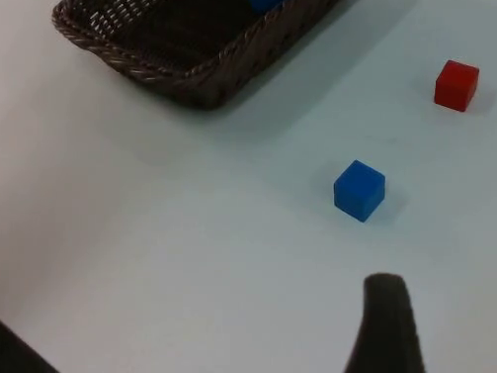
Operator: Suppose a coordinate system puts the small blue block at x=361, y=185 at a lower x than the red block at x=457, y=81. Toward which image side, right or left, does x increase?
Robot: right
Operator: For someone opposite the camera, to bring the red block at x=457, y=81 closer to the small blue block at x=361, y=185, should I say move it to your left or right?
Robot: right
